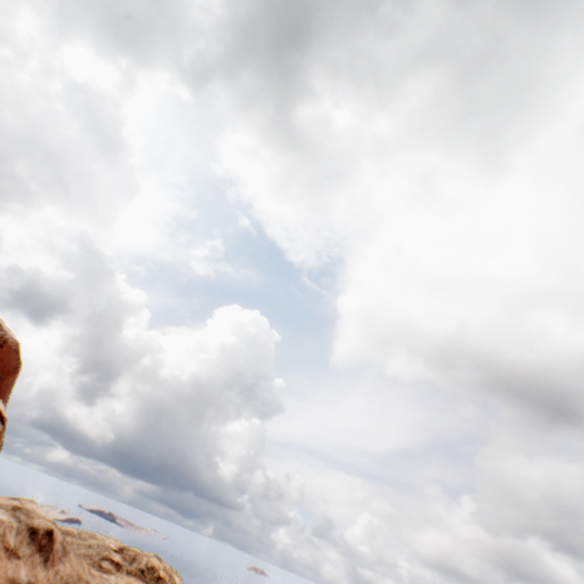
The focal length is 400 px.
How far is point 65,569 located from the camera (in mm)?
8625

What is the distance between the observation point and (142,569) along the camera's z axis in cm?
1176

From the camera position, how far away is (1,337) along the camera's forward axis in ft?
27.5

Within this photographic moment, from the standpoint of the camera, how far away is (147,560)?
12212mm

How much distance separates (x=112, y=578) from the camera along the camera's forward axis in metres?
10.0

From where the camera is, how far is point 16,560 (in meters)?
7.20

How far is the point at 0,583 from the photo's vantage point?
6194 millimetres

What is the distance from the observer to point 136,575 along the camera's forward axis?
11.4m

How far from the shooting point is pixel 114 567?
11277mm
